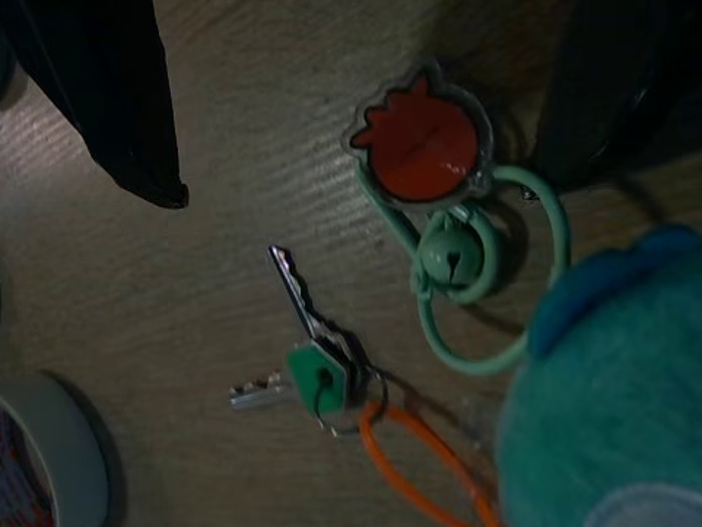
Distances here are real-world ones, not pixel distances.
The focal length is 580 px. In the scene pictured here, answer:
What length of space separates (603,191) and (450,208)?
0.099 ft

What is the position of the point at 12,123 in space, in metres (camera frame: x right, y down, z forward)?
(-0.133, -0.055, 0.223)

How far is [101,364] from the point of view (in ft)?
0.74

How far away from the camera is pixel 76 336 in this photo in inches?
9.13

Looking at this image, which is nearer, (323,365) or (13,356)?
(323,365)

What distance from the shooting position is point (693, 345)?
8.0 centimetres

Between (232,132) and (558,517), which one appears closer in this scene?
(558,517)

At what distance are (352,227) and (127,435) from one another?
141 millimetres

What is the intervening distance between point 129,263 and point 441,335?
118 mm

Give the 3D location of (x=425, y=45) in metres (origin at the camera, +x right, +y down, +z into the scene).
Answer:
(0.016, -0.047, 0.129)

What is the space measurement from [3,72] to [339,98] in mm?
153

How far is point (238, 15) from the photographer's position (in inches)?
6.08

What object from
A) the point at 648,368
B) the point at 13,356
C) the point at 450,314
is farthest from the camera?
the point at 13,356

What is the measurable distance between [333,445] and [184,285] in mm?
70

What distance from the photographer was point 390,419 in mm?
156

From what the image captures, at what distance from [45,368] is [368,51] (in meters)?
0.20

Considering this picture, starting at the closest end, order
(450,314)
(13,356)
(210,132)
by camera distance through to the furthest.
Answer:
(450,314) < (210,132) < (13,356)

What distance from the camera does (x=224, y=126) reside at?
16.5 centimetres

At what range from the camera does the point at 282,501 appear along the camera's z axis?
0.611 feet

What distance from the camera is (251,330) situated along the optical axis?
17.7 cm

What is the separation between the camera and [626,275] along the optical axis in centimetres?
9.0

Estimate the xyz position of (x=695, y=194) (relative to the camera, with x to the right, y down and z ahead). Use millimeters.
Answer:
(61, -12, 109)
